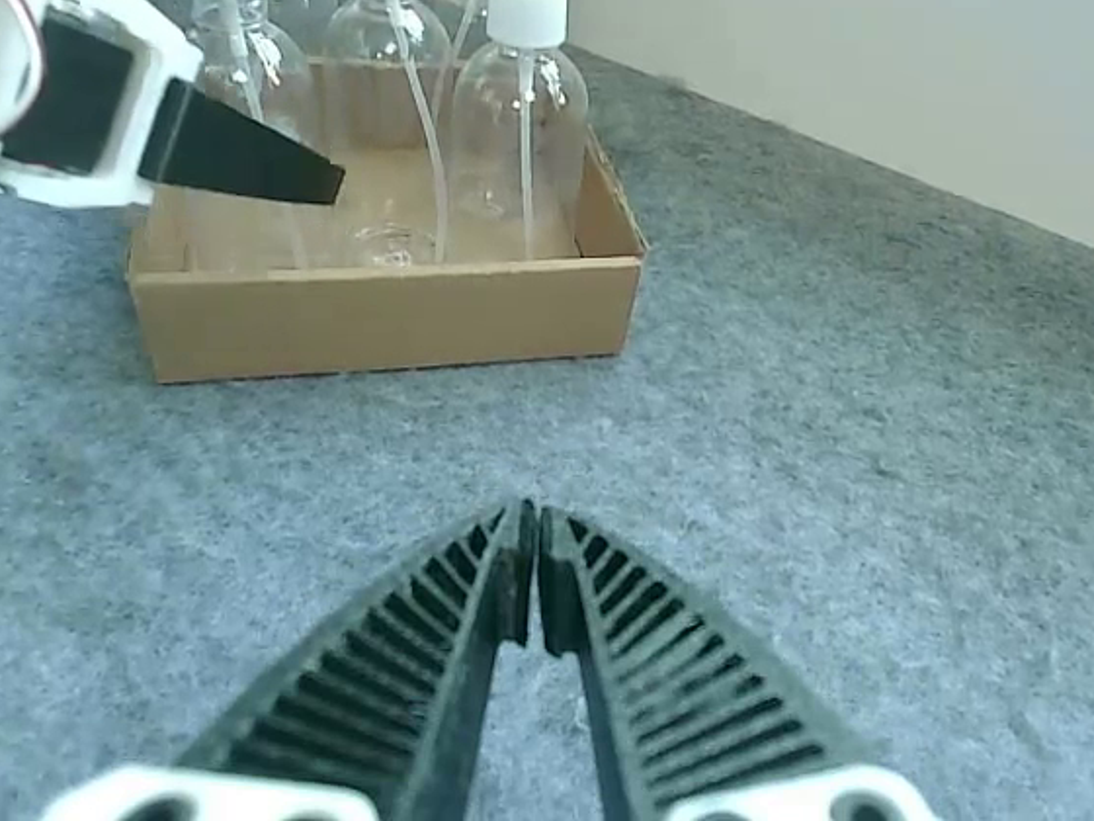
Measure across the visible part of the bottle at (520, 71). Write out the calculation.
Physical size ≈ 3.5 cm
Endpoints: (462, 71), (579, 71)
Apparent size = 579 - 462 = 117 px
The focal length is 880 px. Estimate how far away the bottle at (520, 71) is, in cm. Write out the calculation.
Distance from the camera = focal length · physical size / apparent size = 880 · 3.5 / 117 = 26.3 cm
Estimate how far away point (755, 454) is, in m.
0.29
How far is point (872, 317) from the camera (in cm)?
35.3
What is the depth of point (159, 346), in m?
0.26
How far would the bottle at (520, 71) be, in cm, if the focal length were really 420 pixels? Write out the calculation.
Distance from the camera = focal length · physical size / apparent size = 420 · 3.5 / 117 = 12.6 cm
